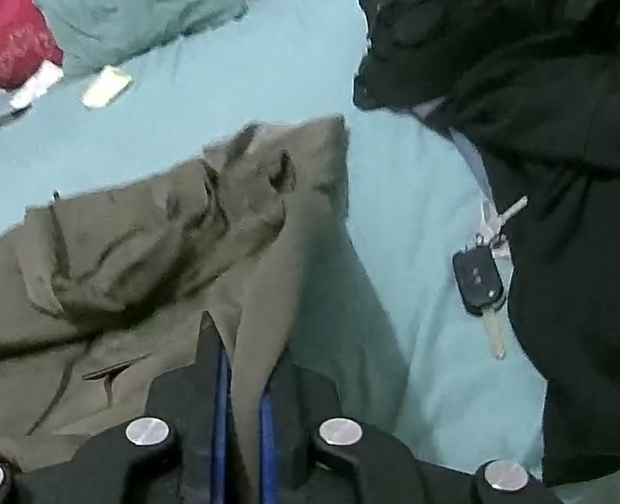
The camera sees pixel (34, 97) at a depth of 56 inches.
Relative to the camera, pixel (287, 73) sits at a depth of 34 inches.
The distance from the camera to pixel (584, 90) is 16 inches.
As far as I can tell, pixel (408, 251) is 19 inches from the camera.
The scene depth at pixel (192, 89) is 38 inches.
Pixel (344, 437) lies at roughly 3 inches from the camera.
The camera is separated from pixel (415, 366) by 15 inches.
